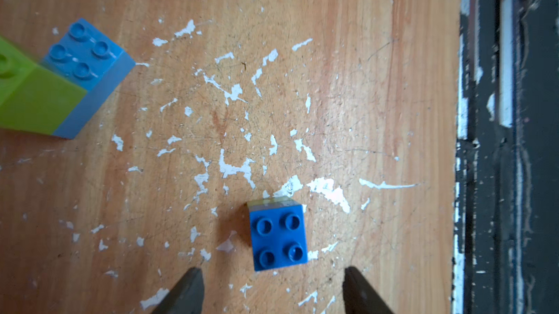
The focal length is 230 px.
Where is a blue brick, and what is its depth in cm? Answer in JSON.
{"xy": [277, 235], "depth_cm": 13.2}
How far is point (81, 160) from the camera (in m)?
0.153
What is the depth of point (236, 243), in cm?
16.5
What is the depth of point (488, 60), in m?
0.218
